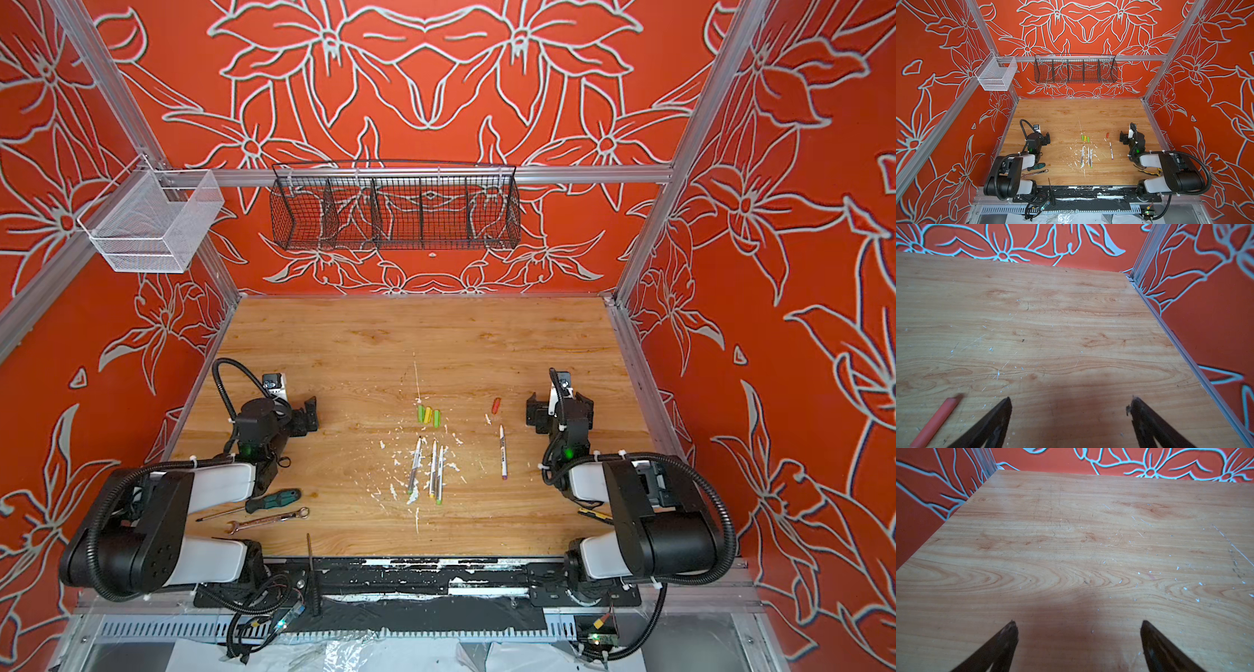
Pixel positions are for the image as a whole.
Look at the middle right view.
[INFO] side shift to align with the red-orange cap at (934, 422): Left by 13 centimetres
